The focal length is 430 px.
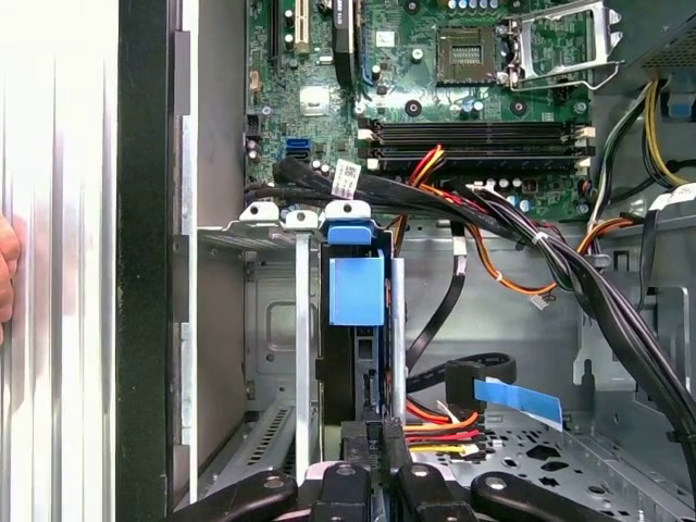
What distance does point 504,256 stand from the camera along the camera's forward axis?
1.042ft

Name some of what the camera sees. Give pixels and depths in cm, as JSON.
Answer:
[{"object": "disk", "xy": [357, 288], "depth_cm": 16.6}, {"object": "circuit board", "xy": [435, 64], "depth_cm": 30.7}]

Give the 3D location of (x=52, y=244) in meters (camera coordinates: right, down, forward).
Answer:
(-0.227, -0.017, 0.331)

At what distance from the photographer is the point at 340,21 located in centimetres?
23.9

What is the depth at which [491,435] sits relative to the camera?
0.293m

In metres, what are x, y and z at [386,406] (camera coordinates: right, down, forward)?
(0.017, 0.057, 0.175)

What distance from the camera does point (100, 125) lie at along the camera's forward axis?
0.332 metres

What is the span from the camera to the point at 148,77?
0.501 feet

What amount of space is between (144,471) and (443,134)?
0.855ft

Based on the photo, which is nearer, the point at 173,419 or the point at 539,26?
the point at 173,419

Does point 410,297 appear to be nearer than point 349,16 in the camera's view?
No

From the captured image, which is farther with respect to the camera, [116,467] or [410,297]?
[410,297]

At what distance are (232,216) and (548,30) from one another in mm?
257

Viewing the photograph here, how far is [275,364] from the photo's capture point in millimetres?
317

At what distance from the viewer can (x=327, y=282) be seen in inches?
6.64

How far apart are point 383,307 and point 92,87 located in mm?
310

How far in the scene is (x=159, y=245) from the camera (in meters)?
0.152

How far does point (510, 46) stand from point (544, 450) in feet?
0.900
